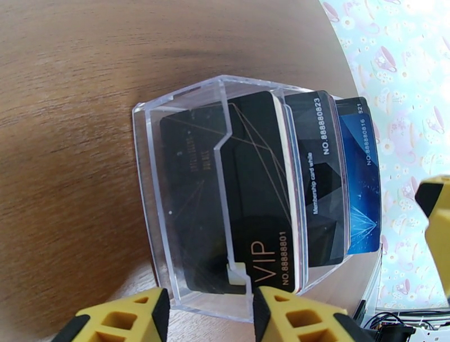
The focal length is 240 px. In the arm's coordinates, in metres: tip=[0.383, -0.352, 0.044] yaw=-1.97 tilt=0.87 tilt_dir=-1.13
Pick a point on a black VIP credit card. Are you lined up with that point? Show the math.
Black VIP credit card: pixel (314, 114)
Spot straight below the gripper: (198, 284)
Gap right in the image ≈ 0.031 m
Gap up in the image ≈ 0.077 m
Image right, in the arm's axes = (cos(yaw), sin(yaw)) = (cos(-1.97), sin(-1.97)) = (-0.389, -0.921)
Image up, in the arm's axes = (-sin(yaw), cos(yaw)) = (0.921, -0.389)
Move = gap right × image right + gap up × image up = 0.031 × (-0.389, -0.921) + 0.077 × (0.921, -0.389) = (0.059, -0.059) m
Goal = tip + move = (0.383, -0.352) + (0.059, -0.059) = (0.442, -0.411) m
Length of the move = √(0.059² + (-0.059)²) = 0.083 m
Lined up (within 0.02 m)? 0.083 ≥ 0.02, so no
